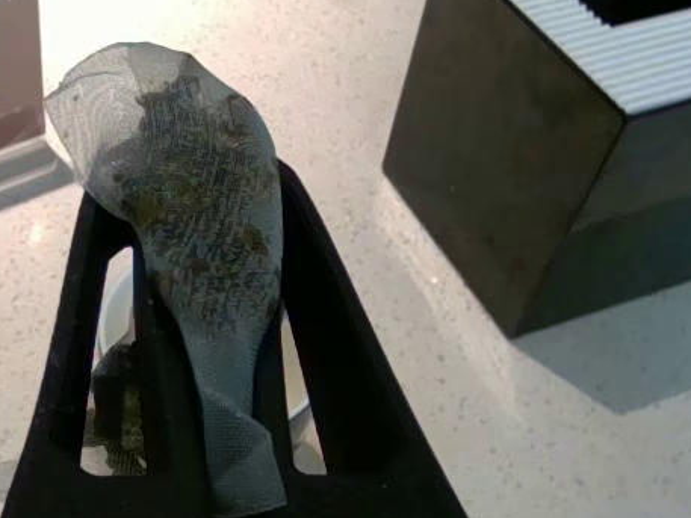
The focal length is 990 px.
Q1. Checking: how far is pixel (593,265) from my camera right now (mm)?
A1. Somewhere near 503 millimetres.

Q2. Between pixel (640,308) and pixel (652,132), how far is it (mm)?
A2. 151 millimetres or so.

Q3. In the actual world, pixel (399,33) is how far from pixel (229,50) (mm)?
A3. Straight line: 116 millimetres.

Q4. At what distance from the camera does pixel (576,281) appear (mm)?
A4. That's 511 millimetres.

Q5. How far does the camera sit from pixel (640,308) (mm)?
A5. Looks like 557 millimetres.

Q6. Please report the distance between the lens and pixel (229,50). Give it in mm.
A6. I'd say 639 millimetres.

